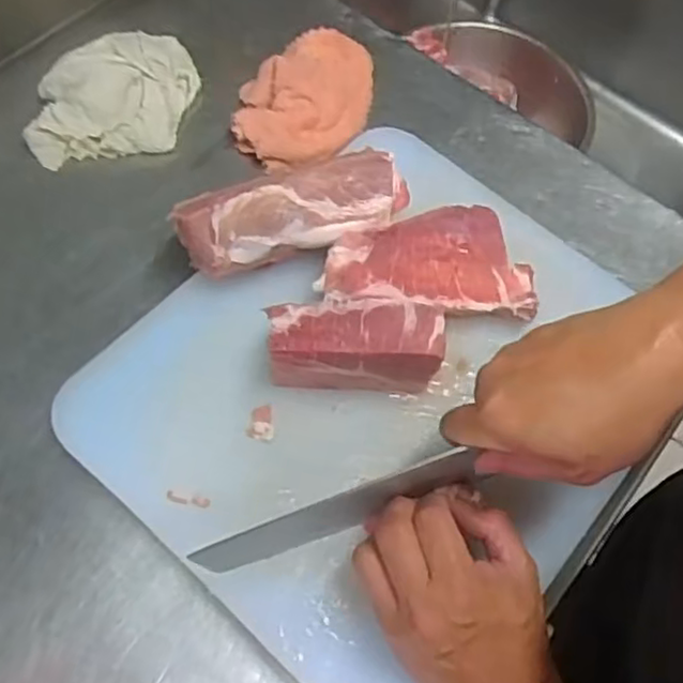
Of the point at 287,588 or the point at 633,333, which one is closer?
the point at 633,333

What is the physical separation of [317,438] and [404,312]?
112 millimetres

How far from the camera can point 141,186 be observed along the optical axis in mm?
621

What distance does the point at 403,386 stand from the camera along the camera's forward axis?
51.6cm

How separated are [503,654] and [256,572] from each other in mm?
159

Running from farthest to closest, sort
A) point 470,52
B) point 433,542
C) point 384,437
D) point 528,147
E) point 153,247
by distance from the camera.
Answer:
point 470,52 > point 528,147 > point 153,247 > point 384,437 > point 433,542

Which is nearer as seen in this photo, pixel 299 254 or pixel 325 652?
pixel 325 652

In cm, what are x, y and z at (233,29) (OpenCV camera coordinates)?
(-11.2, -32.4, 72.6)

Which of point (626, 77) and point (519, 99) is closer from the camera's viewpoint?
point (519, 99)

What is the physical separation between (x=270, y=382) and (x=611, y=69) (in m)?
0.976

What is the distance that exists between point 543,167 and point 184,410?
1.338 feet

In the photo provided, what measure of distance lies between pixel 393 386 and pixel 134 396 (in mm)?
186

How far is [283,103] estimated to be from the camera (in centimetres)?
63.5

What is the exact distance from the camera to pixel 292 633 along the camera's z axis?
0.443 m

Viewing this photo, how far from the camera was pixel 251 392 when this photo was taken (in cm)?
51.3

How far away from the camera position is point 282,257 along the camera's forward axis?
21.01 inches

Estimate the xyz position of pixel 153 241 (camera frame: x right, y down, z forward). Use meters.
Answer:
(-0.158, -0.084, 0.589)

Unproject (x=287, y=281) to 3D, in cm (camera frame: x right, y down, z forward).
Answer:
(-4.1, -4.6, 53.4)

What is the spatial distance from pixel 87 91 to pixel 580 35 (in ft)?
2.895

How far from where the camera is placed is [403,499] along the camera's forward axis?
1.381ft

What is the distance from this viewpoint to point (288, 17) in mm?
742

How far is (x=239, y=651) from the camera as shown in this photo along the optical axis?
467 mm

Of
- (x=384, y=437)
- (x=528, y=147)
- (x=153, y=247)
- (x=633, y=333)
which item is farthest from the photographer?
(x=528, y=147)
